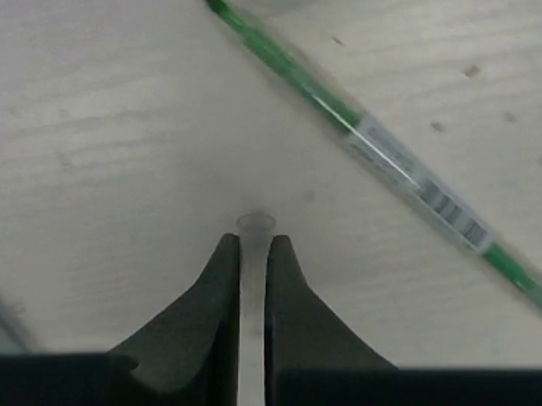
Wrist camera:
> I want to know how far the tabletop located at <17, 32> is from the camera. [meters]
about 0.13 m
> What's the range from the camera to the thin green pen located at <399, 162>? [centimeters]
about 14 cm
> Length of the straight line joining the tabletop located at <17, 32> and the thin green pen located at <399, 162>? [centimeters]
about 9 cm
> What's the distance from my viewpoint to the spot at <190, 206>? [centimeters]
about 15 cm
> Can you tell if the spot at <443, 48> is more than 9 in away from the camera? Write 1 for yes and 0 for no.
0
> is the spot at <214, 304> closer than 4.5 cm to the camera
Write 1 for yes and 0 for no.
0
